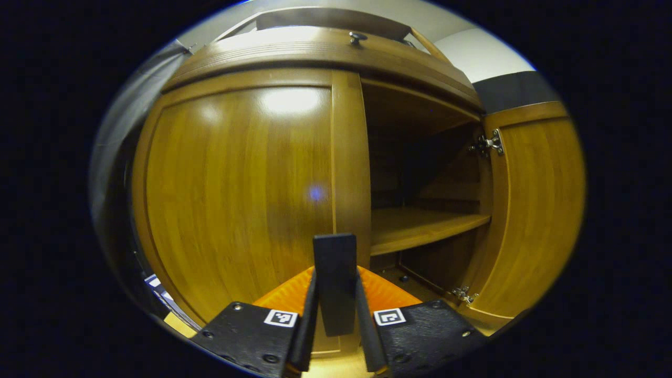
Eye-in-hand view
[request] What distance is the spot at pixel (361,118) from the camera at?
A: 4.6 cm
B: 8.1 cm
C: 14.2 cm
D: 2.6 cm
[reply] C
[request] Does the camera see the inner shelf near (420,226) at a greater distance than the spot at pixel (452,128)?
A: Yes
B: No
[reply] B
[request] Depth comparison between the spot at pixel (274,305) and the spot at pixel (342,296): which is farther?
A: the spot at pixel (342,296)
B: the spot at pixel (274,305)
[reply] A
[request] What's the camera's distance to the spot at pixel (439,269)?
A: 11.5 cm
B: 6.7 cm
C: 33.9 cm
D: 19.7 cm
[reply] C
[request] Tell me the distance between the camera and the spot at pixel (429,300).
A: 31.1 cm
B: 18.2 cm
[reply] A
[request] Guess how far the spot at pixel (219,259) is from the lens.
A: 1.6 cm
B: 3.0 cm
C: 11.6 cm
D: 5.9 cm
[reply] C
